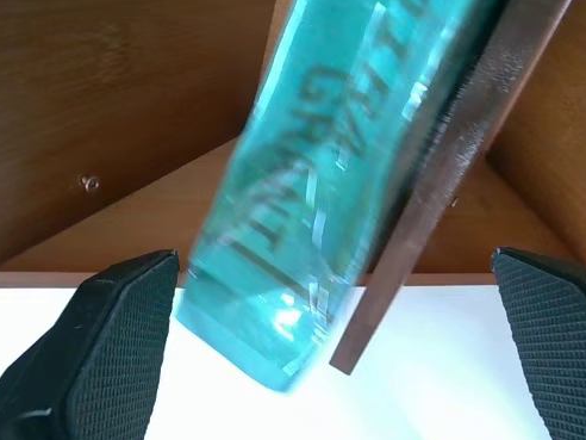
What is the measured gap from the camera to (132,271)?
84mm

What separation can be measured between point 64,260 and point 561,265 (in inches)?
7.08

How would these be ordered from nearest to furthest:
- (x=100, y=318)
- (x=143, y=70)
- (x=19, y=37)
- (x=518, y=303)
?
(x=100, y=318) → (x=518, y=303) → (x=19, y=37) → (x=143, y=70)

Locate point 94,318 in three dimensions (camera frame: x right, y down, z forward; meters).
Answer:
(-0.029, 0.015, 0.069)

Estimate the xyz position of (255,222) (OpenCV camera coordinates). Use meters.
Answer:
(-0.009, 0.001, 0.113)

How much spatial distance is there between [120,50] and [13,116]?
4.7cm

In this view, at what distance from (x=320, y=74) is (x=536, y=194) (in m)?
0.273

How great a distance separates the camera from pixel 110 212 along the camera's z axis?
0.215 metres

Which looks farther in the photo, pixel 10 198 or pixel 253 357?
pixel 10 198

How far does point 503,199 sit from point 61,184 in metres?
0.279

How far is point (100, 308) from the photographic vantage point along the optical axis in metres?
0.071

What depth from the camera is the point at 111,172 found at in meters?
0.209

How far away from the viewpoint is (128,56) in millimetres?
184

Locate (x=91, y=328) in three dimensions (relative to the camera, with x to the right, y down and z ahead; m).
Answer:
(-0.029, 0.016, 0.067)

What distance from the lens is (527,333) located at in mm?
92

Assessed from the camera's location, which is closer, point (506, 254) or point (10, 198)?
point (506, 254)

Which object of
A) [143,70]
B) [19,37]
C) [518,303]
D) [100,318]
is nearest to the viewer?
[100,318]

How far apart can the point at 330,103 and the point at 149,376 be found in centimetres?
6.7

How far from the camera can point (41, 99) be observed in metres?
0.161

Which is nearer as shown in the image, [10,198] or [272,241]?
[272,241]

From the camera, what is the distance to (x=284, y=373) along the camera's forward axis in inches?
4.71

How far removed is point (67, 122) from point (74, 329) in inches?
5.11

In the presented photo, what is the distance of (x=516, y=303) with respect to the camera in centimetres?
9.7
